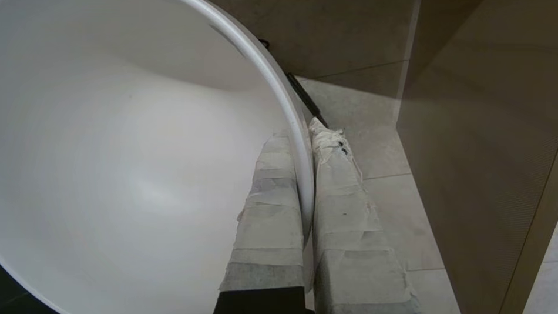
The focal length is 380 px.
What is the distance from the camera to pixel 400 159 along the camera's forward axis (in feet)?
3.848

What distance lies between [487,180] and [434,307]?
1.098 metres

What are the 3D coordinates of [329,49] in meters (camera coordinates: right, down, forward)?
(0.145, -0.316, 1.129)

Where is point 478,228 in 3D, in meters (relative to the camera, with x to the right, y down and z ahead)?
(0.189, 0.068, 0.364)

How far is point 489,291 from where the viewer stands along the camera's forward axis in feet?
1.041

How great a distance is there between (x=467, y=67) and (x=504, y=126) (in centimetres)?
17.2

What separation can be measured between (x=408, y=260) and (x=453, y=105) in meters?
0.863

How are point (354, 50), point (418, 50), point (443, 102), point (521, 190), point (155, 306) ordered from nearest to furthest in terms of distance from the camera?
point (155, 306) < point (521, 190) < point (443, 102) < point (418, 50) < point (354, 50)

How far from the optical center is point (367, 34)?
1096mm

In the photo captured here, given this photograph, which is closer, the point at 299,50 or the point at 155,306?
the point at 155,306

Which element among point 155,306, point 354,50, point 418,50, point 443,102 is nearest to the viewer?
point 155,306

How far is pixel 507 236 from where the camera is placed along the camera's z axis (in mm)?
302

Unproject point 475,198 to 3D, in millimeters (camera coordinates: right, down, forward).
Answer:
(196, 42, 383)

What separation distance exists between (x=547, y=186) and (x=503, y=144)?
0.085 m

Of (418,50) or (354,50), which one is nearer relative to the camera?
(418,50)

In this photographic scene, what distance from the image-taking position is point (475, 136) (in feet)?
1.356

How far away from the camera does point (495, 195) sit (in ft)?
1.103

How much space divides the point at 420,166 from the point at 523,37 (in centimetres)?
36.8

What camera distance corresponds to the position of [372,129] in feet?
3.826

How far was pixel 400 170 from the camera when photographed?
1.186 metres

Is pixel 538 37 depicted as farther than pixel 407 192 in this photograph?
No

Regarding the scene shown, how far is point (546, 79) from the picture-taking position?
28.0 cm

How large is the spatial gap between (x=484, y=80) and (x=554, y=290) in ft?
3.712
